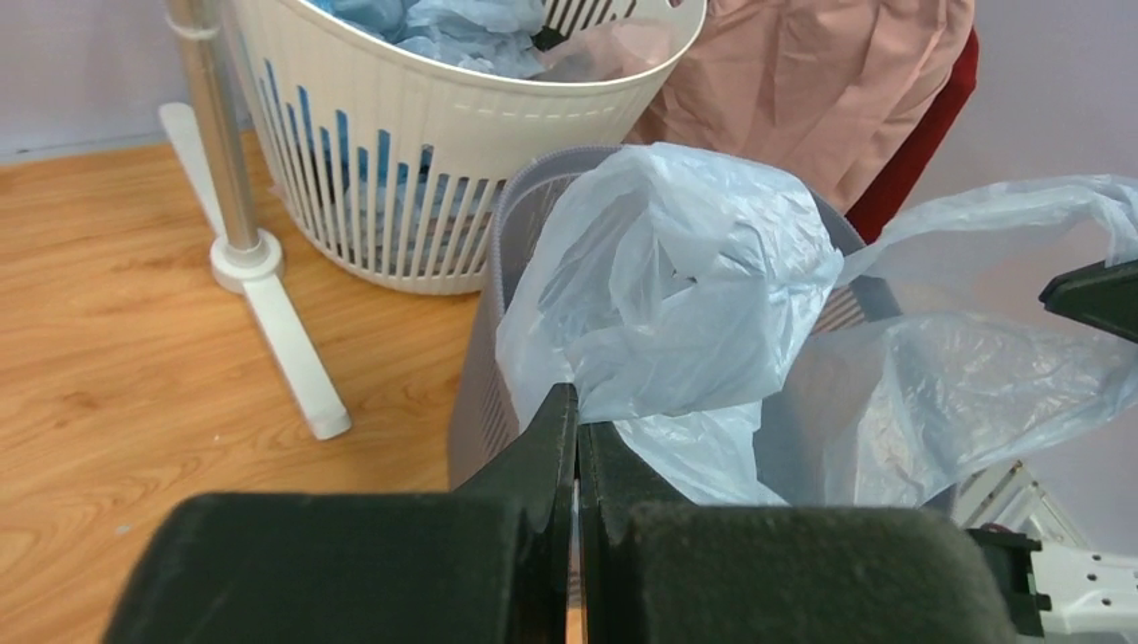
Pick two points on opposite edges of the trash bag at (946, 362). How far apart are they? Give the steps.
True span ≈ 12.6 cm
Endpoints: (946, 199), (946, 489)
Span in the image = 489 - 199 = 290 px
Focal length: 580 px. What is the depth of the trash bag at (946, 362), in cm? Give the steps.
Depth = focal length * true span / span in the image = 580 * 12.6 / 290 = 25.2 cm
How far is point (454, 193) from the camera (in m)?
0.40
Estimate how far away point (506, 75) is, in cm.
50.5
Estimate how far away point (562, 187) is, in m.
0.33
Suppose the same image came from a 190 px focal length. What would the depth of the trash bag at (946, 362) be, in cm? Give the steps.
Depth = focal length * true span / span in the image = 190 * 12.6 / 290 = 8.3 cm
